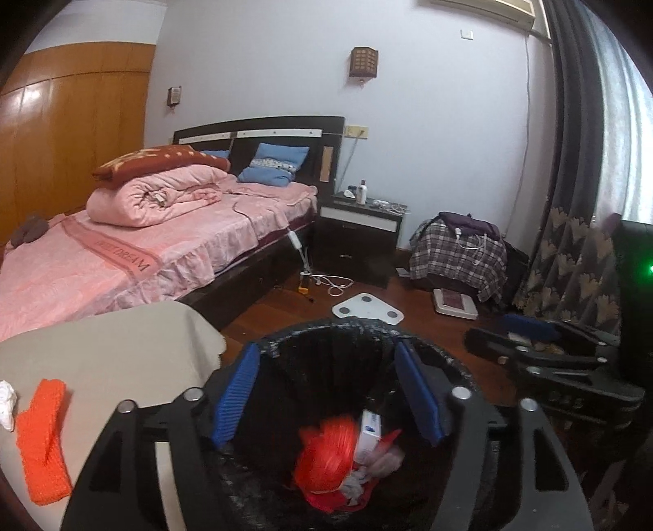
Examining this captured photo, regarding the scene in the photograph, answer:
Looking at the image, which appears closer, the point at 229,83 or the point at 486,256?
the point at 486,256

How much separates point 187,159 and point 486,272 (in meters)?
1.773

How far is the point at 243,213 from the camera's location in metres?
1.133

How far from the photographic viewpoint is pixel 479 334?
141 millimetres

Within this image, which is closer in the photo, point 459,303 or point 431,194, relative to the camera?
point 459,303

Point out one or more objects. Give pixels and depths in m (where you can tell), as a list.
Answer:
- bin (367, 339): 0.357 m
- table (102, 347)
- red bag (327, 454): 0.258 m
- box (369, 433): 0.303 m
- orange net (43, 441)

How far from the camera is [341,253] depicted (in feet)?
4.936

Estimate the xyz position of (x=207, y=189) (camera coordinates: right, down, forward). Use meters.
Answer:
(-0.652, -0.485, 1.199)

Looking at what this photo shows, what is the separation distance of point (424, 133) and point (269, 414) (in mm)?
1711

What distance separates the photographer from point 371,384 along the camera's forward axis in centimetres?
36.7

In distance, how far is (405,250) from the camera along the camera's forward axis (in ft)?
5.628

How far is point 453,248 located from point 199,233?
1314 mm

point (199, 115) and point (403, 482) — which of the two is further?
point (199, 115)

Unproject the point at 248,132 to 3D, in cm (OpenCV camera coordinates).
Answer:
(-63.5, -118.8, 172.2)

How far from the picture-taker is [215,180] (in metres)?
1.207

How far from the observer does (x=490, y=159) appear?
4.124 ft

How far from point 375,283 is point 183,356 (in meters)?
1.321

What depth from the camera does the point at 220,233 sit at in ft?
3.079
